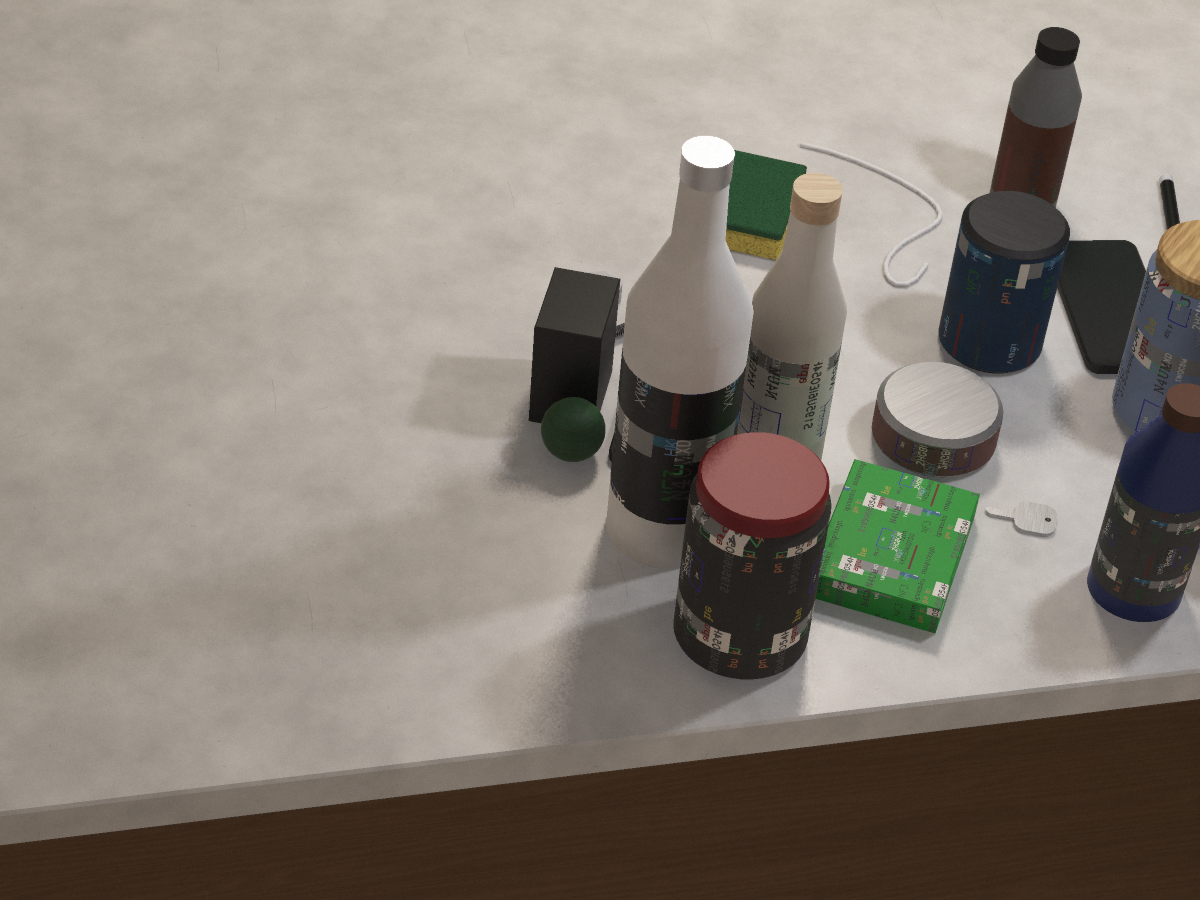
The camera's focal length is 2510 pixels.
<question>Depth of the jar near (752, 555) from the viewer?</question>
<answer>Approx. 1.45 m</answer>
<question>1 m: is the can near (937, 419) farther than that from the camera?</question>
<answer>Yes</answer>
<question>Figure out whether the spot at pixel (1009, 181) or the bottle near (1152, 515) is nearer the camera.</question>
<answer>The bottle near (1152, 515)</answer>
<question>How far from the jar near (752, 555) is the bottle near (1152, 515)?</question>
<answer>Approx. 0.26 m</answer>
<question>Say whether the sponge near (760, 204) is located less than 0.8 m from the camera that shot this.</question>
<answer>No</answer>
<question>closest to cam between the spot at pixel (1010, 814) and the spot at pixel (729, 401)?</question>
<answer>The spot at pixel (729, 401)</answer>
